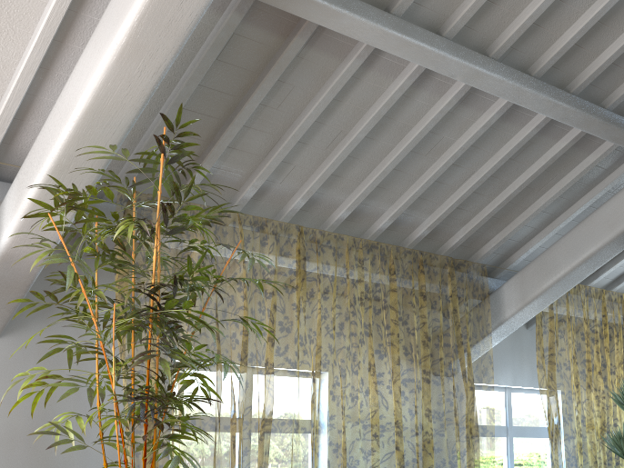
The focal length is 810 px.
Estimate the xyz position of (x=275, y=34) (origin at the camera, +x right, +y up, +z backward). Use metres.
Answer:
(-0.21, 1.14, -4.60)

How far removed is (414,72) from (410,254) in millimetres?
6695

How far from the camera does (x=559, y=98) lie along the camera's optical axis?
540cm

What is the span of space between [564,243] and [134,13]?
4.45 metres

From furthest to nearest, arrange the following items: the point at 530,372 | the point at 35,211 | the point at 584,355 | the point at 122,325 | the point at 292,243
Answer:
the point at 584,355 > the point at 292,243 > the point at 530,372 > the point at 35,211 > the point at 122,325

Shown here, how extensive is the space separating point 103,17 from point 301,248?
1232cm

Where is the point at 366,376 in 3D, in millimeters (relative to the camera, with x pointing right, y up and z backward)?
(729, -1925, -10845)

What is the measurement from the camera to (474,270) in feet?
39.6

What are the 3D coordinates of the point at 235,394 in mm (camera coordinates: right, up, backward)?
(-968, -2029, -10152)

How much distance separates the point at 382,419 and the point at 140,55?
7957 mm

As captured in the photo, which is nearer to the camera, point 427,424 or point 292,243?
point 292,243

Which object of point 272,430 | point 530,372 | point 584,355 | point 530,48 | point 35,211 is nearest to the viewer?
point 35,211

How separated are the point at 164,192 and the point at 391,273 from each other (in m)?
10.8

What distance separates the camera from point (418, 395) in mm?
9865

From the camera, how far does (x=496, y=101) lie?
18.3 feet

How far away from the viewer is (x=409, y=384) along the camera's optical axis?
11162 mm

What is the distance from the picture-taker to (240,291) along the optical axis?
1074cm

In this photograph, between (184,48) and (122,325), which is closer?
(122,325)

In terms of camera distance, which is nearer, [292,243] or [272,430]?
[272,430]

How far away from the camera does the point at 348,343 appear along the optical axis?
30.5 ft

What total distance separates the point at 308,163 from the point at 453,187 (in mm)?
1331

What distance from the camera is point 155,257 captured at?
148 inches

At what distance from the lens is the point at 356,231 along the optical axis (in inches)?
253
